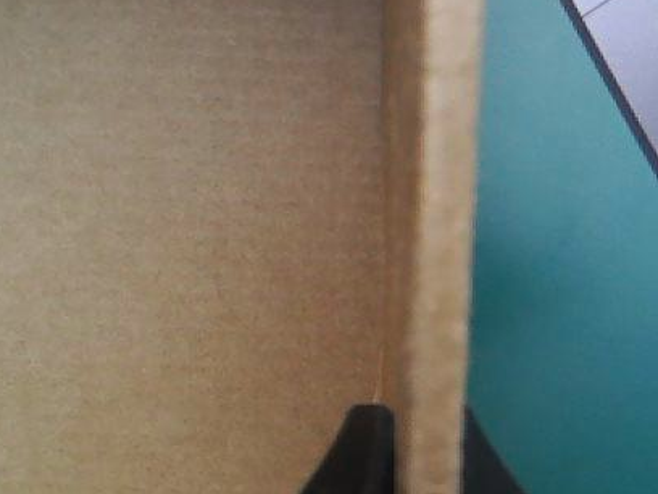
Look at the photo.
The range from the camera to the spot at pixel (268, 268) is 169 mm.
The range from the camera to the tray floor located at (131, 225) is 168 mm.
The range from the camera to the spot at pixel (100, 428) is 180 mm.
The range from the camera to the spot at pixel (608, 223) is 187 mm.
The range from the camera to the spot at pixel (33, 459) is 183 mm.
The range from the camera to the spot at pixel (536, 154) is 185 mm.
